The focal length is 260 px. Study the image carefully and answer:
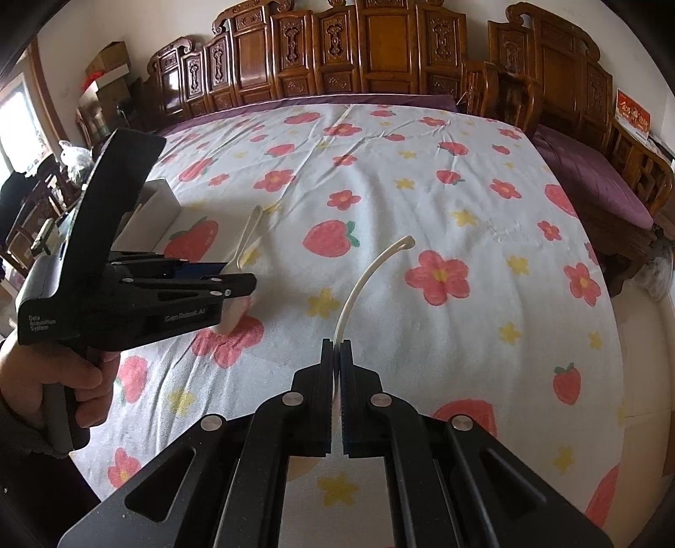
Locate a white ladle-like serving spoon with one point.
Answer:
(359,287)

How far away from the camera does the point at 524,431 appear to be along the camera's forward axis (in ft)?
0.40

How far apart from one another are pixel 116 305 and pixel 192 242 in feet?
0.70

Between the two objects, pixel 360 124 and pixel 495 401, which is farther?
pixel 360 124

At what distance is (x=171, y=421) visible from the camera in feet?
0.50

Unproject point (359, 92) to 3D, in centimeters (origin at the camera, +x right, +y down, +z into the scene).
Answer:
(10.6, -87.9, 95.4)

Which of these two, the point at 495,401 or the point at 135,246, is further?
the point at 135,246

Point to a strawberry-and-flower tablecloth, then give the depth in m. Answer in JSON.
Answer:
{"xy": [464, 202], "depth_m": 0.254}

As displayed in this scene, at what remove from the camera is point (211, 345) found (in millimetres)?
191

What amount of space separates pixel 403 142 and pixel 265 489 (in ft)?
1.39

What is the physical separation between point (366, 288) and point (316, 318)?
0.153ft

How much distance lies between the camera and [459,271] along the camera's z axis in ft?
0.67

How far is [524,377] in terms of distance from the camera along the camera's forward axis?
0.14 metres

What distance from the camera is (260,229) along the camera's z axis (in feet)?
0.87

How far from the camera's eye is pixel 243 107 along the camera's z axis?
41.66 inches

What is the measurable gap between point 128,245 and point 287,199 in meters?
0.20

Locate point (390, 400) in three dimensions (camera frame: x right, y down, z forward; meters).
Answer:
(0.018, 0.038, 0.078)

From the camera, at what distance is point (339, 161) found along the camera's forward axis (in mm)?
329

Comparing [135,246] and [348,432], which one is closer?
[348,432]
